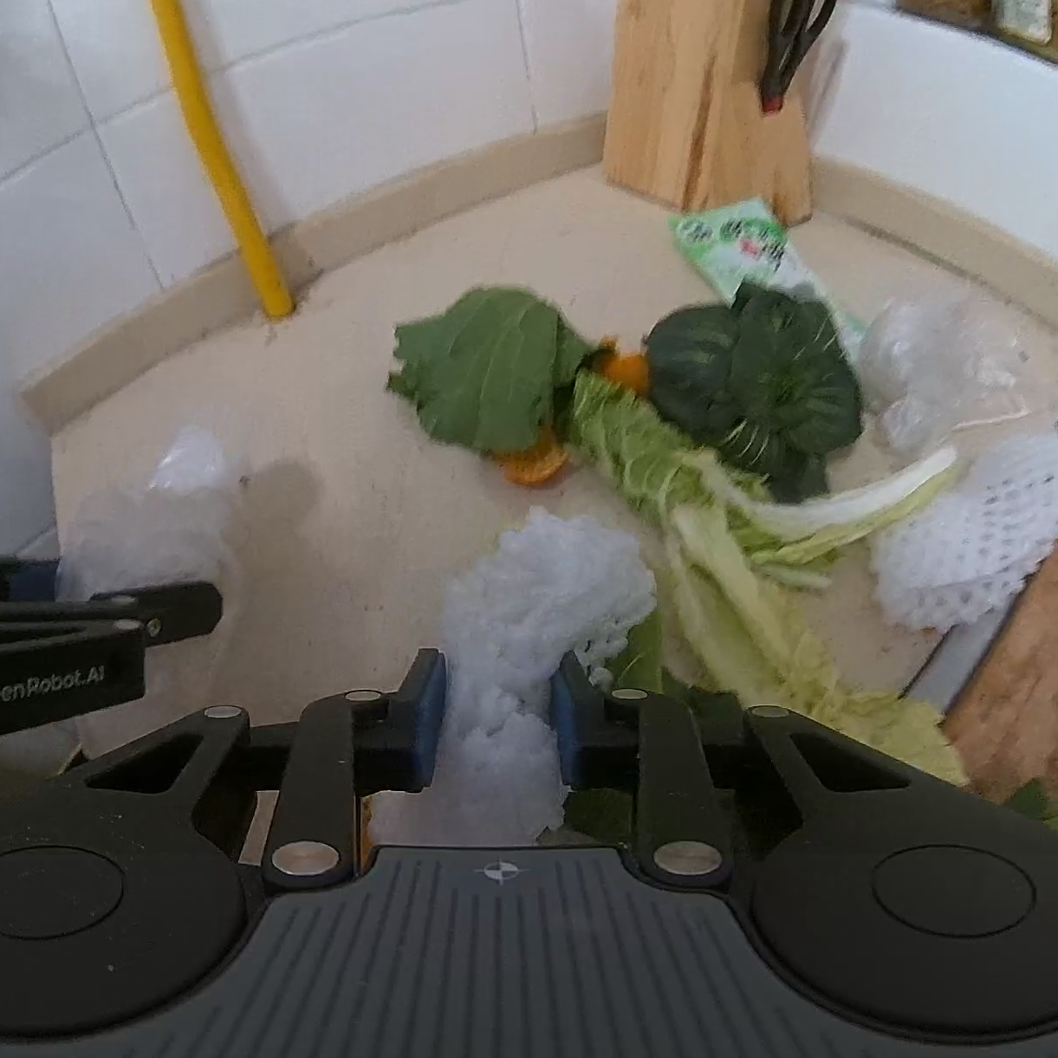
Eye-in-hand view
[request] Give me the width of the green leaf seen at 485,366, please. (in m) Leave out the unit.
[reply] 0.084
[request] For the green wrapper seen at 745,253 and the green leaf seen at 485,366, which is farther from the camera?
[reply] green wrapper
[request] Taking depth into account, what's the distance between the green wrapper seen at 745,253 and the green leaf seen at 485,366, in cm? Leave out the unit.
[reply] 19.2
